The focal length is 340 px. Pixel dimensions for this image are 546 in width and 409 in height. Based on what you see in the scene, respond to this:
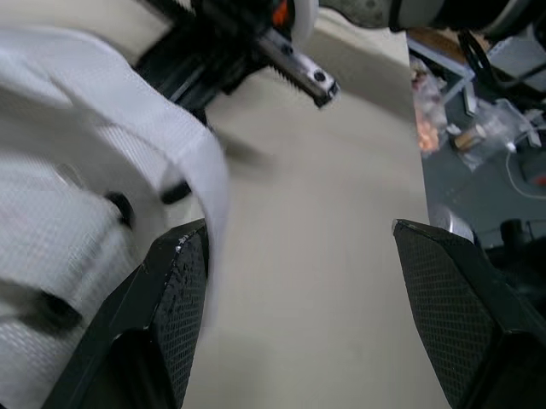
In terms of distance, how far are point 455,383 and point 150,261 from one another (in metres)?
0.069

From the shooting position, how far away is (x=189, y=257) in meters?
0.079

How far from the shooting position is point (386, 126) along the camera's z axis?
25.6cm

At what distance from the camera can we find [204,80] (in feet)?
0.494

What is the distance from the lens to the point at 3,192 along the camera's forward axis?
2.72 inches

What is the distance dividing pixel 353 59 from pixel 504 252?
0.402 meters

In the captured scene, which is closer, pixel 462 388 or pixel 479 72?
pixel 462 388

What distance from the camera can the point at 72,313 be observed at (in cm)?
6.9

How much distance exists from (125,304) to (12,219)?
0.030 meters

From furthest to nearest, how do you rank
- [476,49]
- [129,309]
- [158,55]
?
[476,49]
[158,55]
[129,309]

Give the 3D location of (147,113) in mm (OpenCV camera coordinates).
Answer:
(-33, -24, 86)

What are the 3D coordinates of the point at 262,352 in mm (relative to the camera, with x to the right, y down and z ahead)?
(-5, 62, 142)

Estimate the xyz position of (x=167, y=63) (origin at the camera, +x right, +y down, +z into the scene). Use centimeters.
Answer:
(-4.5, -5.9, 13.9)

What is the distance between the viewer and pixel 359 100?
0.260 metres

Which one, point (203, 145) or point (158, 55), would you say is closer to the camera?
point (203, 145)

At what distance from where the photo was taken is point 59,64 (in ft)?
0.293

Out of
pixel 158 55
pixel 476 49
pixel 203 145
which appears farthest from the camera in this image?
pixel 476 49

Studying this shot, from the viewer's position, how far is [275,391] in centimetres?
13.5

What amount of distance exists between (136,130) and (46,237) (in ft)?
0.102

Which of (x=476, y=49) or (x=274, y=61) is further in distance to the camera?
(x=476, y=49)

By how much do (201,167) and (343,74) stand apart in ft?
0.729

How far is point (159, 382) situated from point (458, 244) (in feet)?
0.229

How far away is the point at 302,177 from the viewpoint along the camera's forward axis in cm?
20.1
